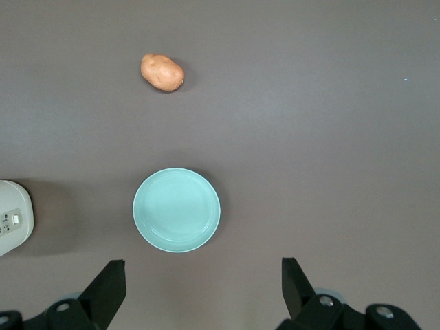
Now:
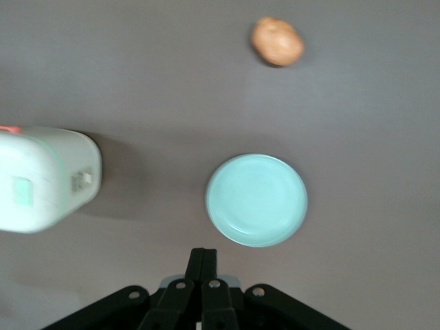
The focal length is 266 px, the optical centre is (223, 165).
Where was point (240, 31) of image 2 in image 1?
[133, 69]
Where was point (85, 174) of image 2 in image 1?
[11, 216]
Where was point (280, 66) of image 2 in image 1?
[171, 91]
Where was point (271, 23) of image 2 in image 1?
[151, 58]
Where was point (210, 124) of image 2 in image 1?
[124, 150]
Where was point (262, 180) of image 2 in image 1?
[179, 190]
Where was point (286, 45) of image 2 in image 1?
[167, 74]
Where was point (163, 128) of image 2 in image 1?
[84, 162]
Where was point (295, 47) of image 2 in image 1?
[175, 74]
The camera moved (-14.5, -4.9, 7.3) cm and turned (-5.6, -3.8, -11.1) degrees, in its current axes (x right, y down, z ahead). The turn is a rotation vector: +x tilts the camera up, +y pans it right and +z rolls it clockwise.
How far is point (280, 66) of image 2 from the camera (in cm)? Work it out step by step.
Match in image 1: (171, 91)
Lens distortion: small
Corrected for the turn = (171, 91) rotated by (5.6, 3.8, 11.1) degrees = (206, 56)
Parallax in x = 206 − 280 = -74 px
Pixels from centre = 206 − 223 = -17 px
Depth = (focal length × move right − pixels from centre × move ahead) / parallax = (266 × (-14.5) − (-17) × 7.3) / (-74) = (-3857 − (-124.1)) / (-74) = -3732.9 / (-74) = 50.4 cm
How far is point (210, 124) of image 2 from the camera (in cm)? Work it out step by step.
Match in image 1: (124, 150)
Lens distortion: small
Corrected for the turn = (124, 150) rotated by (5.6, 3.8, 11.1) degrees = (149, 107)
Parallax in x = 149 − 210 = -61 px
Pixels from centre = 149 − 223 = -74 px
Depth = (focal length × move right − pixels from centre × move ahead) / parallax = (266 × (-14.5) − (-74) × 7.3) / (-61) = (-3857 − (-540.2)) / (-61) = -3316.8 / (-61) = 54.4 cm
